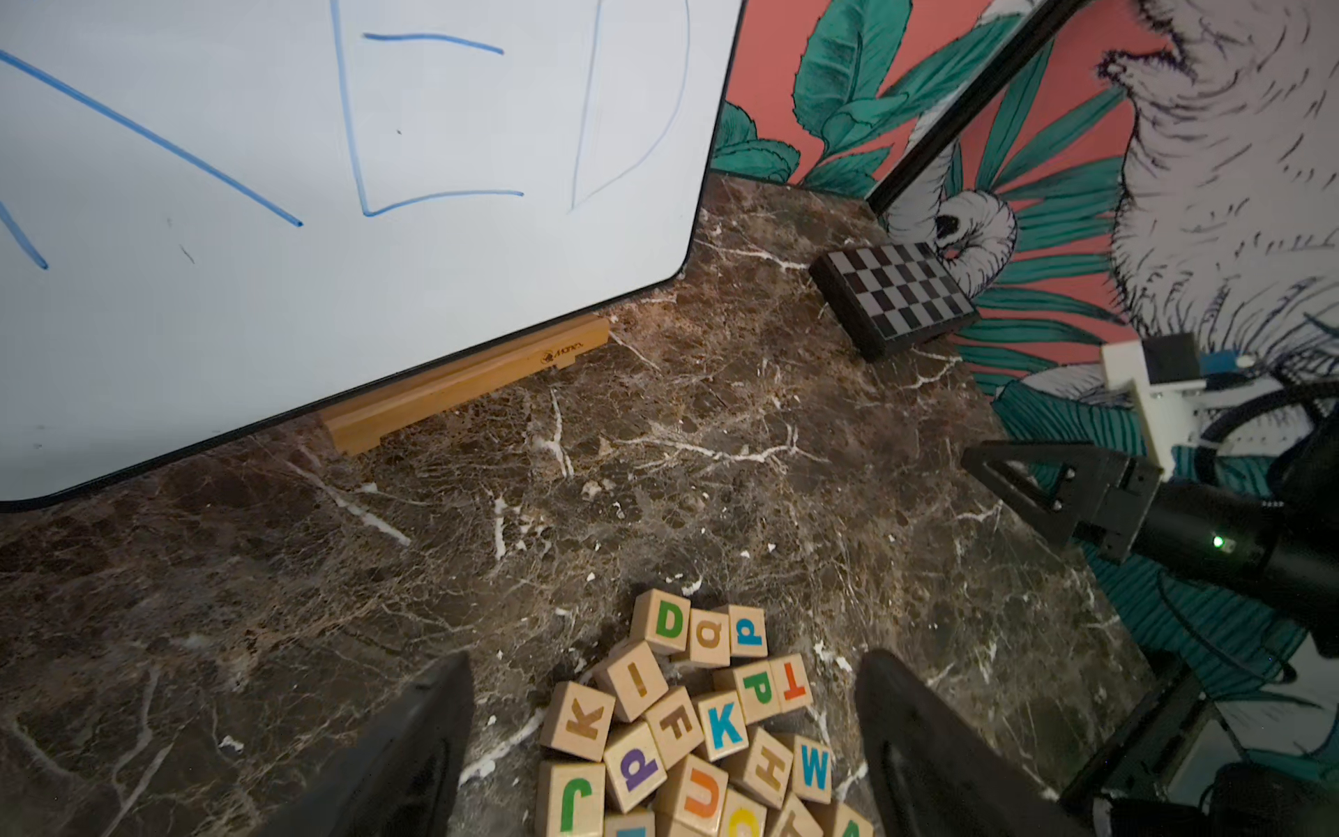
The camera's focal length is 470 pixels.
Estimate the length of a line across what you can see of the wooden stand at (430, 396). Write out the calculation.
Actual size ≈ 18.7 cm
Opposite edges: (332, 435), (609, 327)
Apparent size = √((609 - 332)² + (435 - 327)²) = 297 px
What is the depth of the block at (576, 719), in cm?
26.0
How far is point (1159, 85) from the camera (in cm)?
56.1
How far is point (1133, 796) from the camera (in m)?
0.409
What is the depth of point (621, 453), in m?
0.380
